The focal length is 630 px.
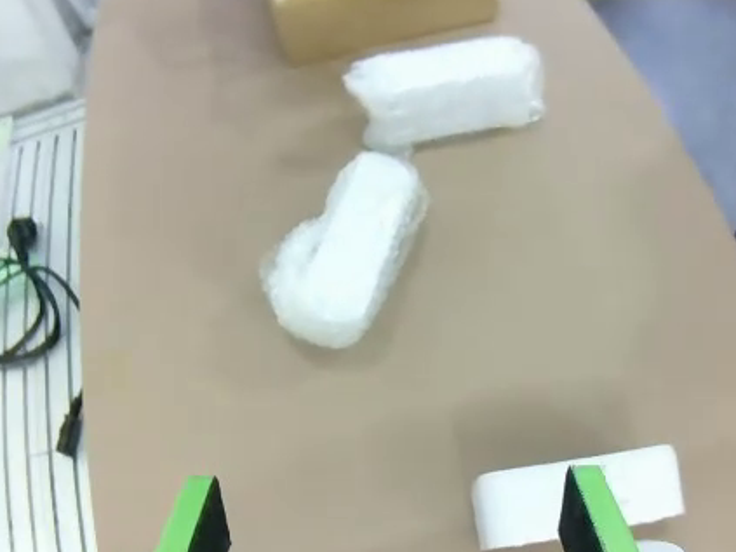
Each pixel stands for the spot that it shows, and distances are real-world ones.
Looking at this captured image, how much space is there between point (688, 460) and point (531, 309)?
0.578ft

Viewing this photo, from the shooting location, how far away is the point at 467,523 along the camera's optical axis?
42.6cm

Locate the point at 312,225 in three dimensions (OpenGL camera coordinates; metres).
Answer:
(-0.041, 0.037, -0.462)

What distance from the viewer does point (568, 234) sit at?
21.13 inches

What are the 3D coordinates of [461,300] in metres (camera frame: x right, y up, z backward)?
(0.076, -0.020, -0.513)

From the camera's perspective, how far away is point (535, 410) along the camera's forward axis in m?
0.464

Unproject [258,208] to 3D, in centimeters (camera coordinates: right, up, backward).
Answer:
(-9.9, 6.2, -57.1)

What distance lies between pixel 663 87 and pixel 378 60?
1.683m

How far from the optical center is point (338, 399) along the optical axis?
478 mm

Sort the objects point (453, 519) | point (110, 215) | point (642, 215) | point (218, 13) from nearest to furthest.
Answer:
1. point (453, 519)
2. point (642, 215)
3. point (110, 215)
4. point (218, 13)

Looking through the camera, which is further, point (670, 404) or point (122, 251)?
point (122, 251)

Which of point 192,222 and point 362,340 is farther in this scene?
point 192,222

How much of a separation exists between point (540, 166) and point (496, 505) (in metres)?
0.330

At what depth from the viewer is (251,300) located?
0.525 m

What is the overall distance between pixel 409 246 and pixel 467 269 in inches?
2.03

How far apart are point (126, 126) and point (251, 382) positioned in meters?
0.332

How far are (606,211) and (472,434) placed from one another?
0.790ft

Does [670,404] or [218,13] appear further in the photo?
[218,13]

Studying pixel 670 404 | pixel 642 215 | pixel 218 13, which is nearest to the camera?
pixel 670 404

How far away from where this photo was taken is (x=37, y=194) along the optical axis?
778mm

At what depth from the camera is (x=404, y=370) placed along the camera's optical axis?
0.486 meters

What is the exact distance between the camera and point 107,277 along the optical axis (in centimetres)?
54.6

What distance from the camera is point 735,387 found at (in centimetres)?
45.7
